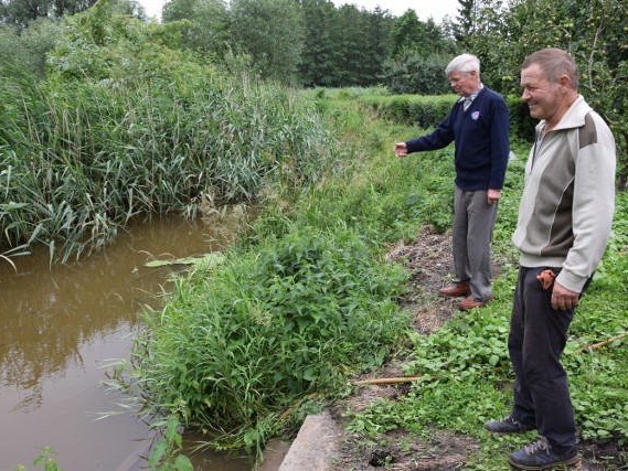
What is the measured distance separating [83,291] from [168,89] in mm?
4063

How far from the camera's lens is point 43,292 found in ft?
17.9

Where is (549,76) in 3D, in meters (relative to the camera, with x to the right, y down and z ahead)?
(0.91, -0.62, 1.98)

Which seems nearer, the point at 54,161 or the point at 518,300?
the point at 518,300

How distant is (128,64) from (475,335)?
25.1 feet

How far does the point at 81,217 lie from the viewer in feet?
20.6

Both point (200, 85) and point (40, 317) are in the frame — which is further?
point (200, 85)

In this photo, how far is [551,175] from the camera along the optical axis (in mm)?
2022

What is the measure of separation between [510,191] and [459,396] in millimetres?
4458

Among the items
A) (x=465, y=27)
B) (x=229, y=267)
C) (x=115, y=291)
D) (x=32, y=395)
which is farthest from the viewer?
(x=465, y=27)

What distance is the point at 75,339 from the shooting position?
184 inches

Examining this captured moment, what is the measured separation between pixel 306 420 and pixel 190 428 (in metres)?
0.94

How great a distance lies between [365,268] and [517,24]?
247 inches

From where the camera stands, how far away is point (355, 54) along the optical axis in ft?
179

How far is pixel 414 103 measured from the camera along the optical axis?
1526cm

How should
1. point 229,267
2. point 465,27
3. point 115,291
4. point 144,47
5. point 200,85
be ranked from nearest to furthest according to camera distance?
1. point 229,267
2. point 115,291
3. point 200,85
4. point 144,47
5. point 465,27

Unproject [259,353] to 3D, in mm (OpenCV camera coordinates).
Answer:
(-356, 775, 3318)

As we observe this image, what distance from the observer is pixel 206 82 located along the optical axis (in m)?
8.48

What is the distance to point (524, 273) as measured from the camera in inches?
86.8

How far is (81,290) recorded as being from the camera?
18.2ft

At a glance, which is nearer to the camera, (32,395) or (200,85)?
(32,395)

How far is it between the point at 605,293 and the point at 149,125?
20.0ft

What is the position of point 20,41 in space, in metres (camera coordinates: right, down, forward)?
(-15.71, -10.39, 26.84)
